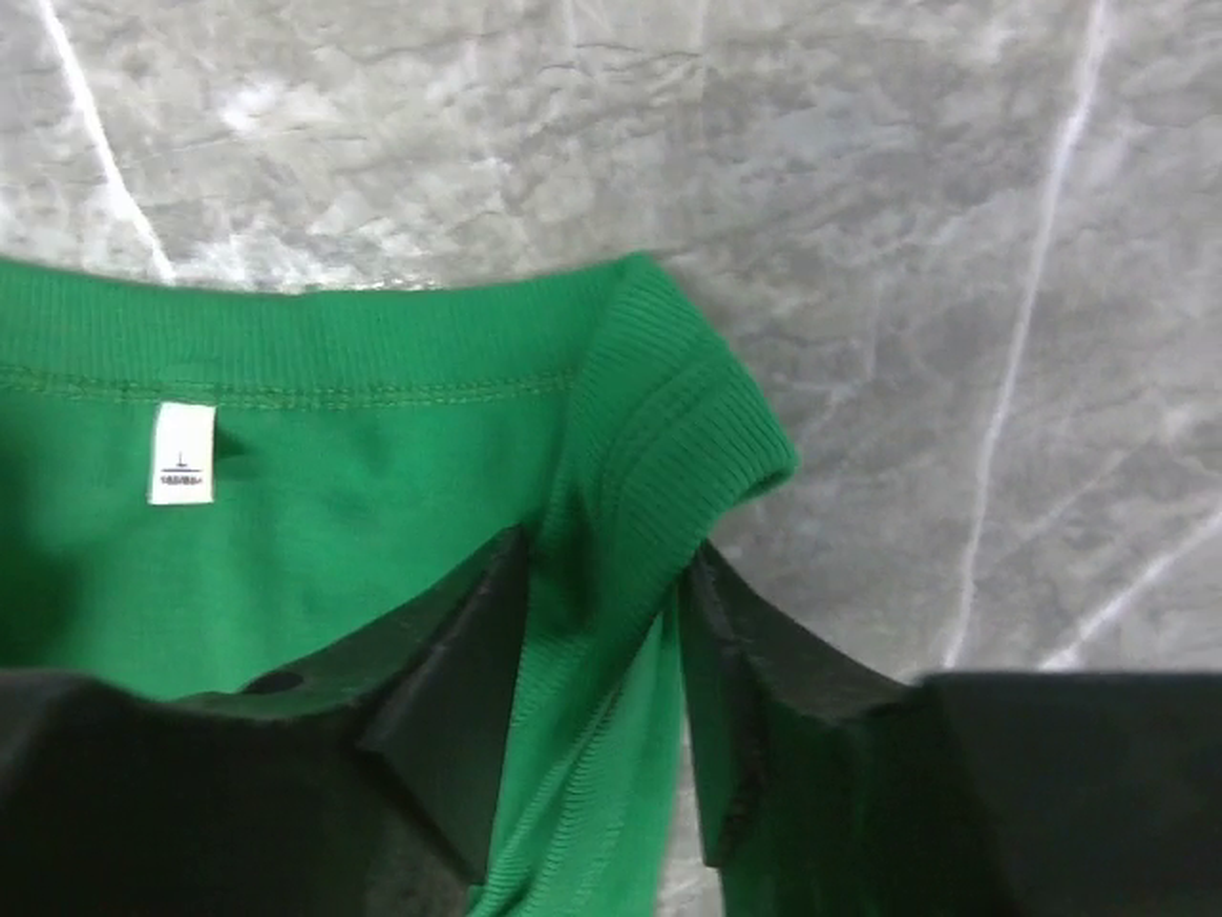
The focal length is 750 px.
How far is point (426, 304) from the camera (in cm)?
14.3
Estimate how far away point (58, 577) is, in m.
0.14
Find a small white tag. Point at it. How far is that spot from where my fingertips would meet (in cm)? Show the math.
Where the fingertips would meet: at (599, 548), depth ≈ 14.9 cm
Small white tag: at (180, 478), depth ≈ 13.8 cm
Forward = object depth - fingertip depth = 13.8 - 14.9 = -1.1 cm
Right of the fingertips ≈ -7.7 cm
Down from the fingertips ≈ -1.4 cm
Total distance = √(forward² + right² + down²) = √((-1.1)² + (-7.7)² + (-1.4)²) = 7.9 cm
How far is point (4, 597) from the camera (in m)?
0.14
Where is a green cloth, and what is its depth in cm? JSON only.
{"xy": [396, 425], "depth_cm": 14.2}
